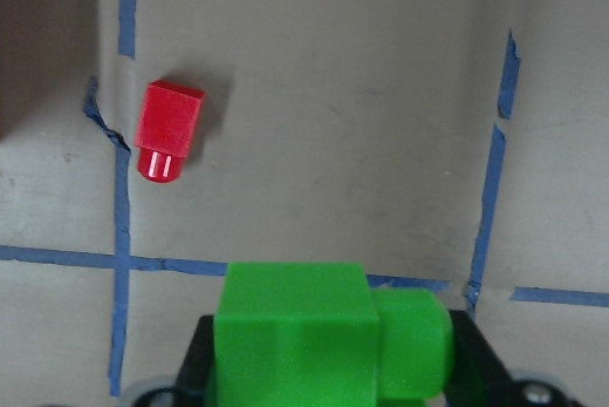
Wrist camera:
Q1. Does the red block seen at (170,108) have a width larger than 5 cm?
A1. Nope.

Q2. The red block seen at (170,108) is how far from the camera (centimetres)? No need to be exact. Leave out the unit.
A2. 31

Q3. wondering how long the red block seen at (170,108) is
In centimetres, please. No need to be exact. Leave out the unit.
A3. 6

